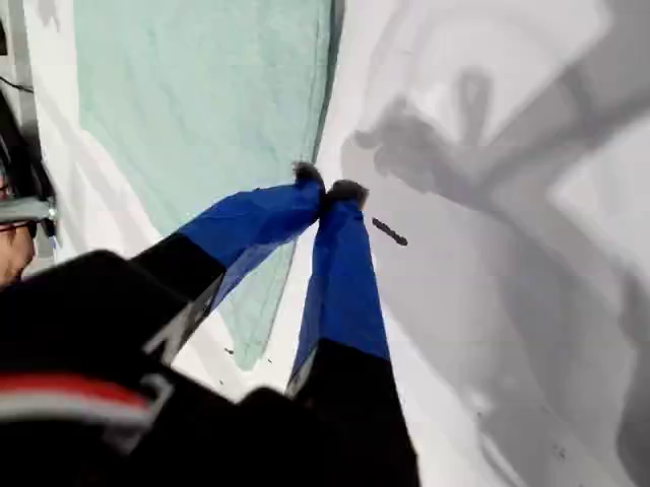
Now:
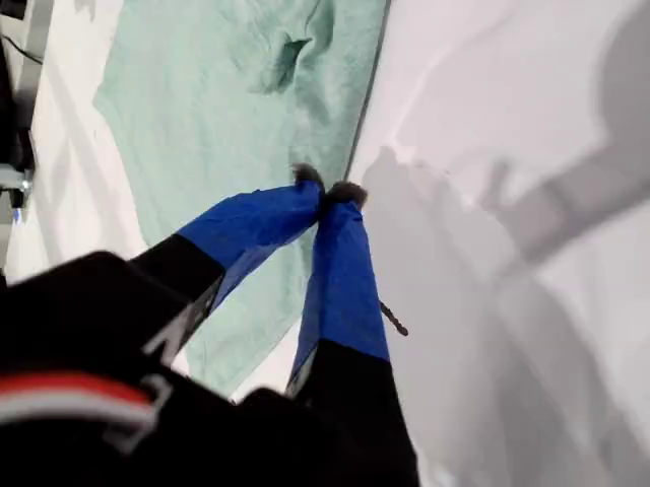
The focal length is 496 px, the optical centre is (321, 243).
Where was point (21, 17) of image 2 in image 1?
[6, 53]
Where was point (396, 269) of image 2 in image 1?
[379, 176]
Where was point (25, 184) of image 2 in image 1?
[52, 211]
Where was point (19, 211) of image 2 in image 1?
[55, 239]
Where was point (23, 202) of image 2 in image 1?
[55, 229]
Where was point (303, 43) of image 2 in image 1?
out of view
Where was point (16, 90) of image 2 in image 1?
[20, 124]
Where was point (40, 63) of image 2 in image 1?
[31, 92]
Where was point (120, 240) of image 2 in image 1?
[137, 239]
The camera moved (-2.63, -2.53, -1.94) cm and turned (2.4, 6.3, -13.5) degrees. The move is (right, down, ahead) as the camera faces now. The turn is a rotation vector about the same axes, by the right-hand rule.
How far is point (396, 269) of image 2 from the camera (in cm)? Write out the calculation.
Same point in image 1: (379, 176)
Lens distortion: small
Without the rotation = (379, 176) rotated by (-2.4, -6.3, 13.5) degrees = (336, 206)
Shift in y = 206 − 269 = -63 px
Pixels from centre = 206 − 243 = -37 px
Depth = (focal length × move down − pixels from centre × move ahead) ÷ shift = (496 × (-2.53) − (-37) × (-1.94)) ÷ (-63) = (-1254.88 − 71.78) ÷ (-63) = -1326.66 ÷ (-63) = 21.1 cm
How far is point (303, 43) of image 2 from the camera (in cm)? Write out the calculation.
Same point in image 1: out of view, so can't triangulate
Depth by eye ≈ 22.9 cm
